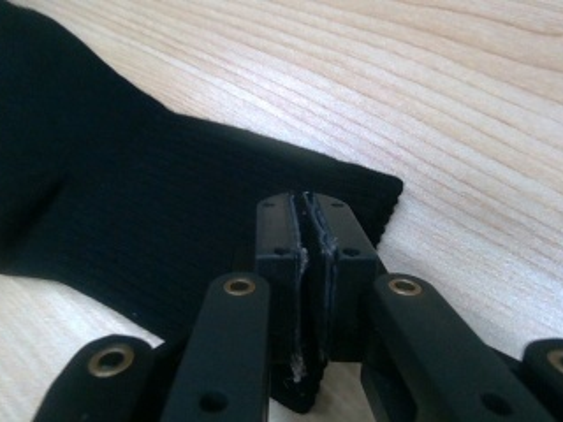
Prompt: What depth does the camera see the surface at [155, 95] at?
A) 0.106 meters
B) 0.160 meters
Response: B

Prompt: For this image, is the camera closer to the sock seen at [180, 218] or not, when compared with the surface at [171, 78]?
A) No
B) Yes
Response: B

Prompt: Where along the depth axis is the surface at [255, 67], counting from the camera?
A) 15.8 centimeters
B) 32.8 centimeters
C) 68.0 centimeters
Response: A

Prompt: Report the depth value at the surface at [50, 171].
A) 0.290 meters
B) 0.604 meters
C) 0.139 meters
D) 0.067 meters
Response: C

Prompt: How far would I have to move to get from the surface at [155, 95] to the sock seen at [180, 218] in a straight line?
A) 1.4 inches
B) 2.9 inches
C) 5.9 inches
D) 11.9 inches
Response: B

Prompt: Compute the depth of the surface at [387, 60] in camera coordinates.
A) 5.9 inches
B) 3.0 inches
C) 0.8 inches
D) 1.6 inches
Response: A

